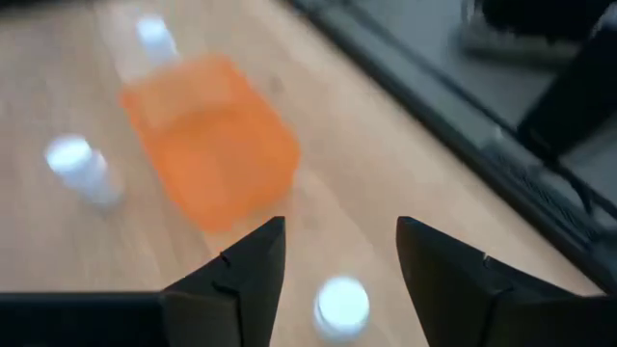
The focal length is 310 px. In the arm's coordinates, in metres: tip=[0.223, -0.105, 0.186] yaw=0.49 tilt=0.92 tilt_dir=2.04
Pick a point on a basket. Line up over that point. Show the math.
Basket: pixel (211, 142)
Going straight down, the gripper lands at: (319, 299)
Gap right in the picture ≈ -0.127 m
Gap up in the picture ≈ 0.191 m
Picture right, in the arm's axes = (cos(yaw), sin(yaw)) = (cos(0.49), sin(0.49)) = (0.882, 0.471)
Picture up, in the arm's axes = (-sin(yaw), cos(yaw)) = (-0.471, 0.882)
Move = gap right × picture right + gap up × picture up = -0.127 × (0.882, 0.471) + 0.191 × (-0.471, 0.882) = (-0.202, 0.109) m
Goal = tip + move = (0.223, -0.105) + (-0.202, 0.109) = (0.021, 0.004) m
Distance to move = √((-0.202)² + 0.109²) = 0.230 m
Lined up before moving (within 0.02 m)? 0.230 ≥ 0.02, so no
